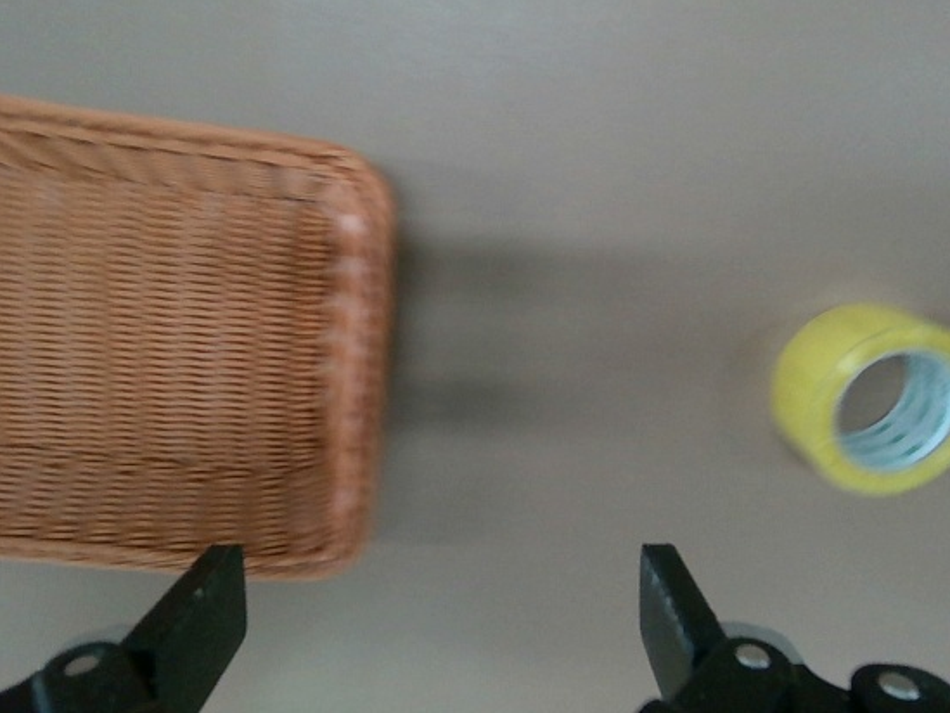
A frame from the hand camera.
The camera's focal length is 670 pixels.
(1) If this photo were cropped to just its left half, would most of the brown basket at [160, 301] survive the crop?
Solution: Yes.
(2) If the brown basket at [160, 301] were pushed directly toward the centre of the photo, which way would it move in the image, right or left?
Solution: Right.
